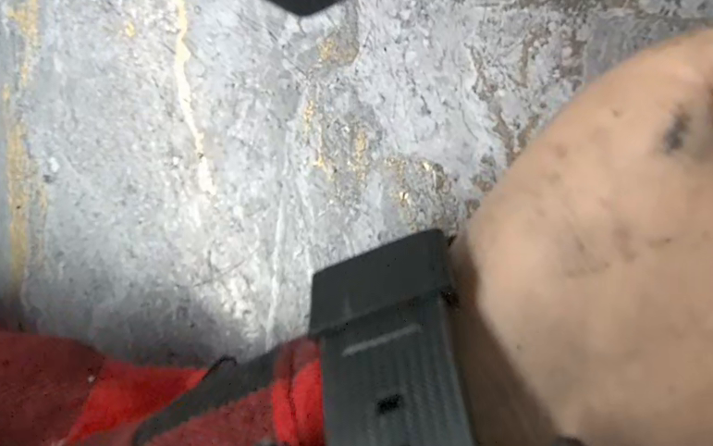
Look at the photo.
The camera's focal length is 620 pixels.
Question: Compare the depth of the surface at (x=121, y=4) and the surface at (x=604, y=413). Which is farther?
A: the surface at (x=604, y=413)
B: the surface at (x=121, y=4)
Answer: B

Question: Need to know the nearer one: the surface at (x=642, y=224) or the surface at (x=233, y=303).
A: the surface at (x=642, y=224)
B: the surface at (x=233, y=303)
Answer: A

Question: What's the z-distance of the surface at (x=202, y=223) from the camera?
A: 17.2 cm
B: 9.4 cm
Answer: A

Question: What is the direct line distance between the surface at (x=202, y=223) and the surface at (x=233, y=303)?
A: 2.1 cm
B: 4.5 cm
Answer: A

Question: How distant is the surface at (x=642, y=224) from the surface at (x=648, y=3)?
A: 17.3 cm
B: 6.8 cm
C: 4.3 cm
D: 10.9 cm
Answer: B

